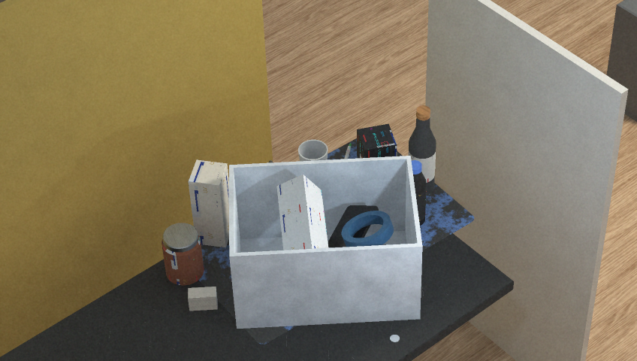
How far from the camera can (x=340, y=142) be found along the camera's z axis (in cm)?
441.0

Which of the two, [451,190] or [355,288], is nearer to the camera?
[355,288]

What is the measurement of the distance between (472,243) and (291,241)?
85.4cm

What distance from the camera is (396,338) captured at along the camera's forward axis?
3013 mm

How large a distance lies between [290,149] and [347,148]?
3.259 ft

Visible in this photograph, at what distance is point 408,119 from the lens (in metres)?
4.477

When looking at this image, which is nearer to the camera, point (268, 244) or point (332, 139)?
point (268, 244)

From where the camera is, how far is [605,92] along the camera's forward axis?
3002 millimetres

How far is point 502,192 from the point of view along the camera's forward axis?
347.7 centimetres

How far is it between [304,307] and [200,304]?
226 mm

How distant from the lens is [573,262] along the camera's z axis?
3.382 meters

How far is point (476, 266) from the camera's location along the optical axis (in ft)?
10.333

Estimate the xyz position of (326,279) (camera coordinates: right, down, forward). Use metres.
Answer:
(0.016, 0.198, 2.950)

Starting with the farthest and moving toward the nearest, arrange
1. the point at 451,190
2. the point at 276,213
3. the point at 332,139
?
the point at 332,139
the point at 451,190
the point at 276,213

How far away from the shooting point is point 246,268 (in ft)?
9.566

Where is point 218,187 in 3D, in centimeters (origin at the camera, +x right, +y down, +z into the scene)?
(-20.8, 1.5, 307.9)

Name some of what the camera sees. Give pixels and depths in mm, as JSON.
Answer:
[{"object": "bottle", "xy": [424, 146], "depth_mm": 3204}]

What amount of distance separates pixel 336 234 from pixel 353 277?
150mm
